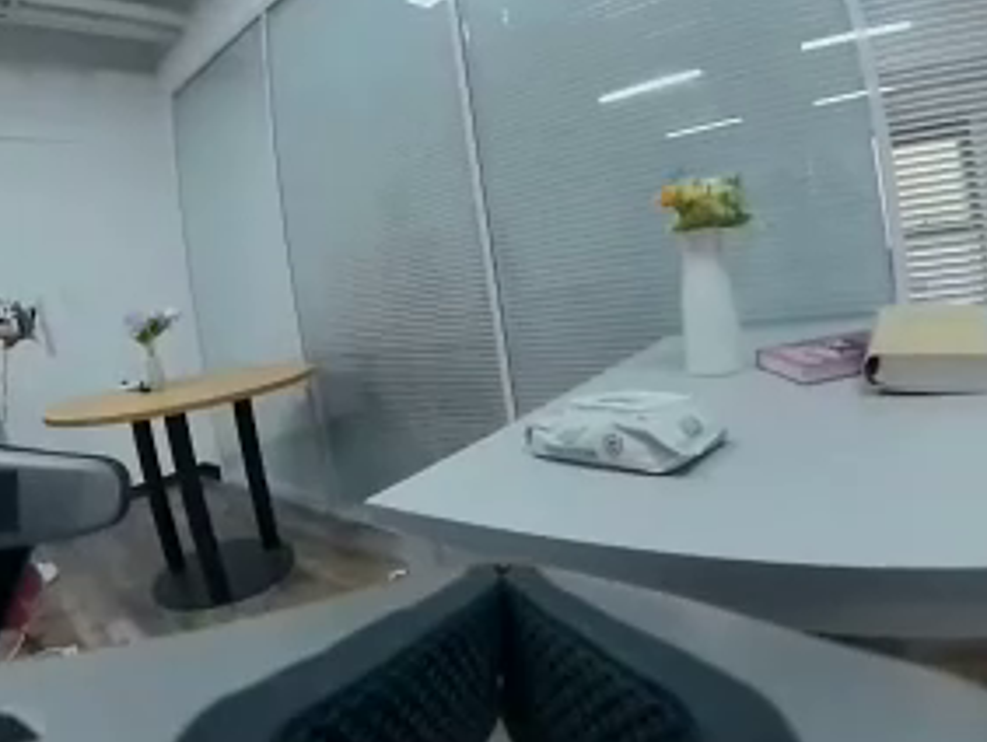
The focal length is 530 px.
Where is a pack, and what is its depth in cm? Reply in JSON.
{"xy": [624, 435], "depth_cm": 48.2}
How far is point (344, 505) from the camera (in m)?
2.30
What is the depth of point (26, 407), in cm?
221.1
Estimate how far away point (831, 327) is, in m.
1.03
